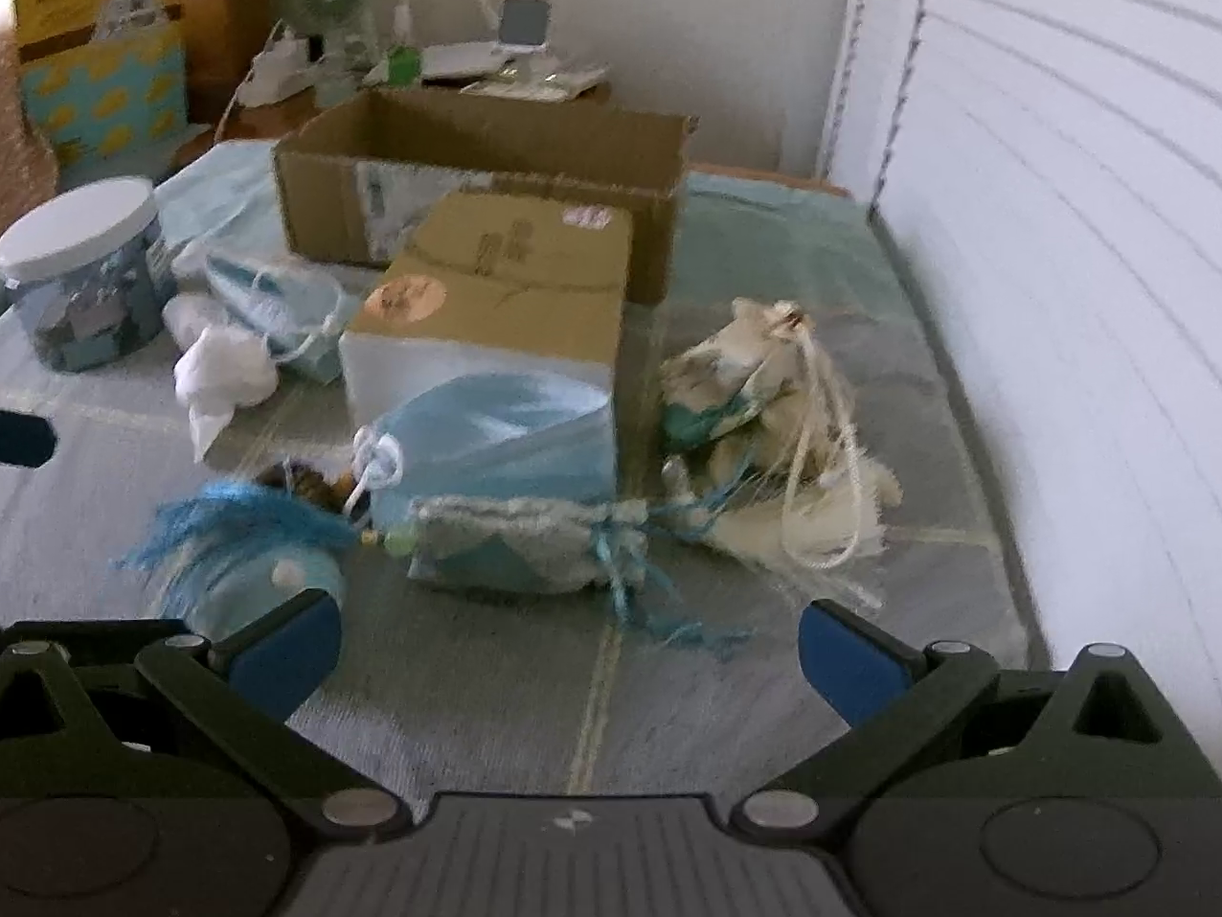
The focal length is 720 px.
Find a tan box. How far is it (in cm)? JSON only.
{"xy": [365, 170], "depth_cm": 34.0}
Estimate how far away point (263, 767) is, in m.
0.060
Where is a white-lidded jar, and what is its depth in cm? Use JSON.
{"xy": [82, 264], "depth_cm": 28.0}
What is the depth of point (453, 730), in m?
0.190
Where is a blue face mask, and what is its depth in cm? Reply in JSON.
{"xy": [498, 438], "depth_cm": 22.0}
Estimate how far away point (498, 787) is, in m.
0.177
